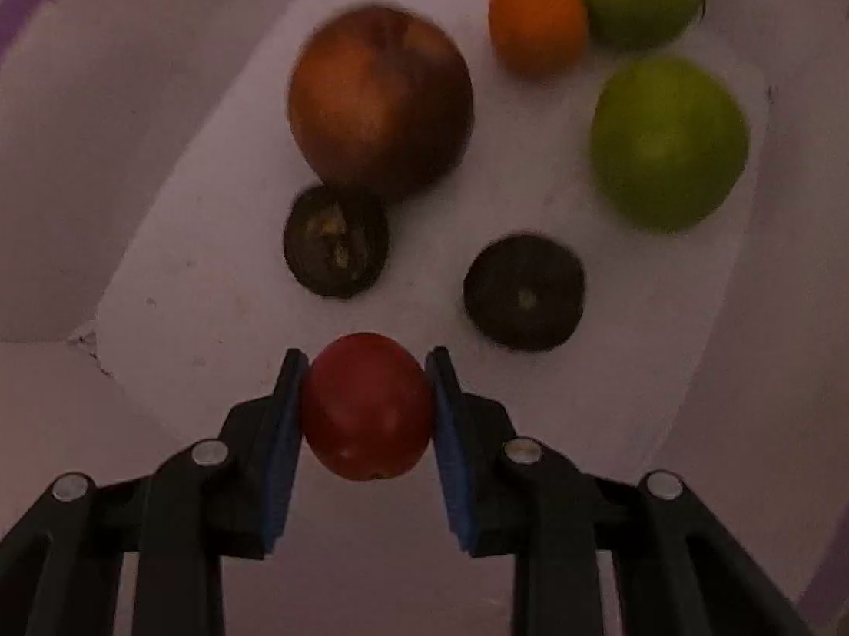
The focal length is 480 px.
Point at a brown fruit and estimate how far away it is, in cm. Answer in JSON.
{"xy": [381, 94], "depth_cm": 12.5}
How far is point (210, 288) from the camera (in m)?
0.180
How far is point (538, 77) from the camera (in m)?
0.171
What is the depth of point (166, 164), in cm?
18.5
